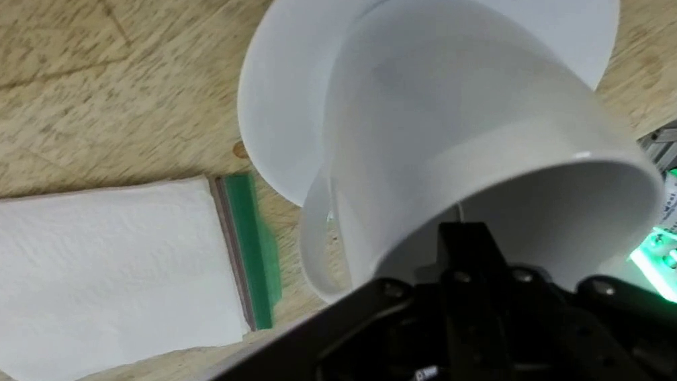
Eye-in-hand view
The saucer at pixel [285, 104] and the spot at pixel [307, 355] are 12.7 centimetres apart.
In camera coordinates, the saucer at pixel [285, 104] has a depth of 20.3 centimetres.
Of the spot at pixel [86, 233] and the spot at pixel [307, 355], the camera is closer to the spot at pixel [307, 355].
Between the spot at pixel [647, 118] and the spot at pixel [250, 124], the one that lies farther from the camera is the spot at pixel [647, 118].
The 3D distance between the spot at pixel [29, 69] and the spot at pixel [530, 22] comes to 19.1 centimetres.
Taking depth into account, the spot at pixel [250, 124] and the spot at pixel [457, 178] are 10.9 centimetres apart.
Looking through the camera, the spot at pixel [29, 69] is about 18.4 centimetres away.
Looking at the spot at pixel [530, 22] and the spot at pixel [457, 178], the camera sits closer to the spot at pixel [457, 178].
